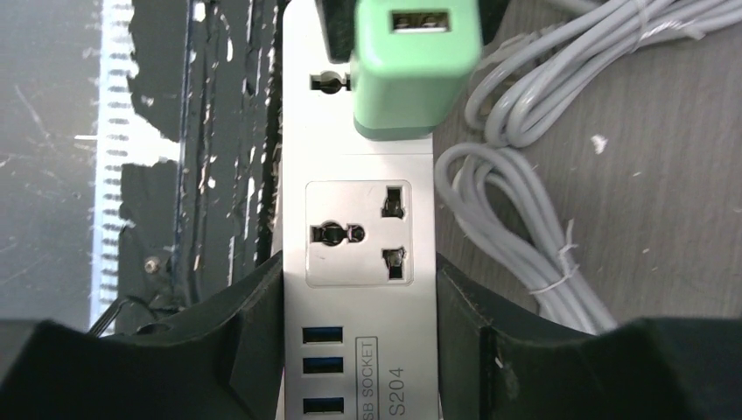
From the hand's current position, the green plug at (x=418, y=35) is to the right.
